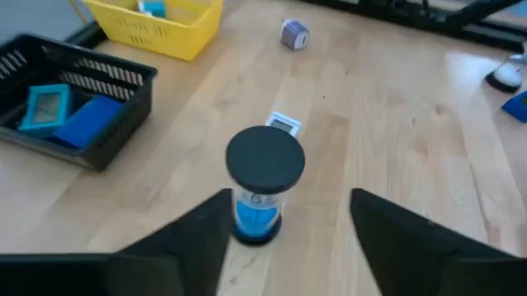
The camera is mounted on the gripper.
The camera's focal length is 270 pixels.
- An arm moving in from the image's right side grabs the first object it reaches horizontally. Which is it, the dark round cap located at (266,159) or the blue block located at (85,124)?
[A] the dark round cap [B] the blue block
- A
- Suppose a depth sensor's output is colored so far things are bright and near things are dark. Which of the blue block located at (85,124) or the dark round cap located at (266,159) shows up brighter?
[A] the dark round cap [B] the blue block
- B
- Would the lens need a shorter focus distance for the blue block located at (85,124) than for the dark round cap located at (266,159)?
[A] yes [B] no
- B
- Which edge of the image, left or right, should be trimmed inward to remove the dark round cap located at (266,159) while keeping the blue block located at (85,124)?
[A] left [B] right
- B
